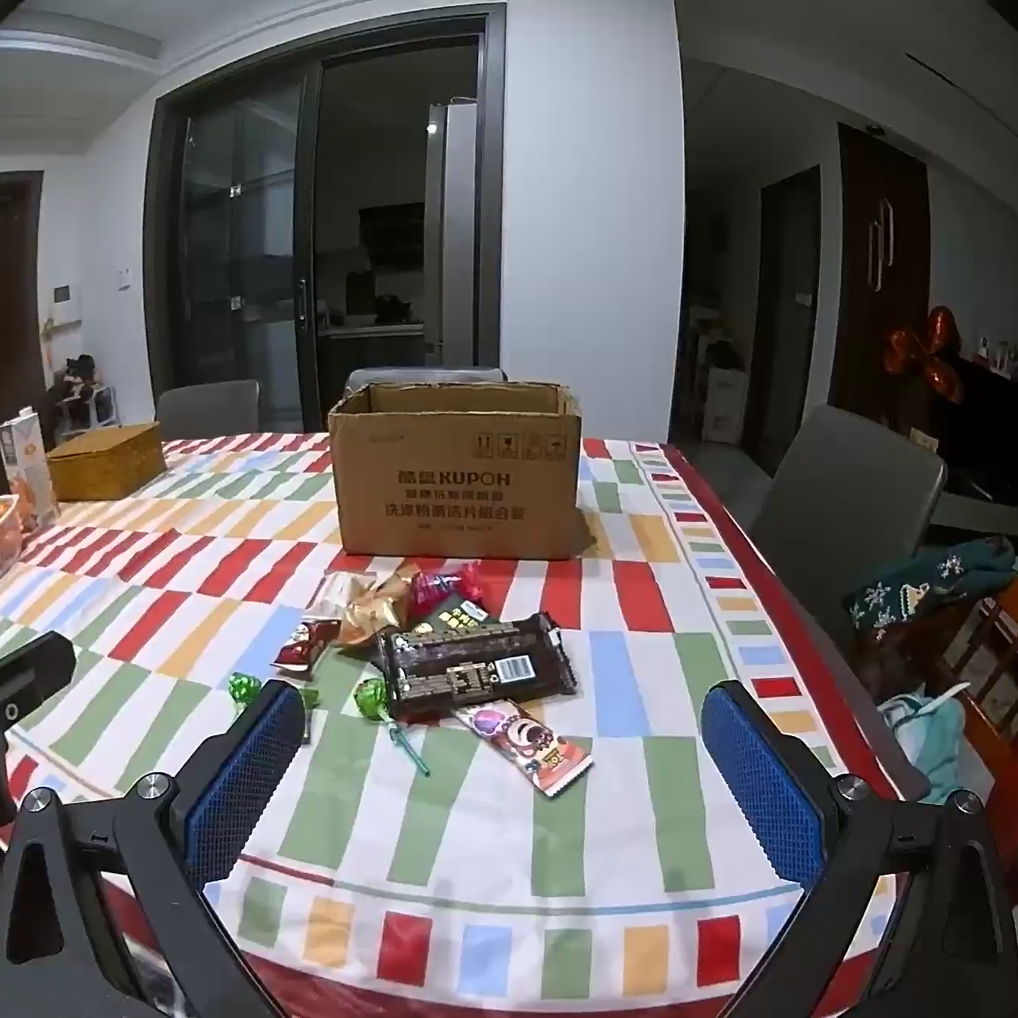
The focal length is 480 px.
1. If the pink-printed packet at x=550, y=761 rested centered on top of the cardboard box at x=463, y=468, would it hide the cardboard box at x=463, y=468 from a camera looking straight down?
No
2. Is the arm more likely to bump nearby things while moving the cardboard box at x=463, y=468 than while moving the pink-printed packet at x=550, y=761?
Yes
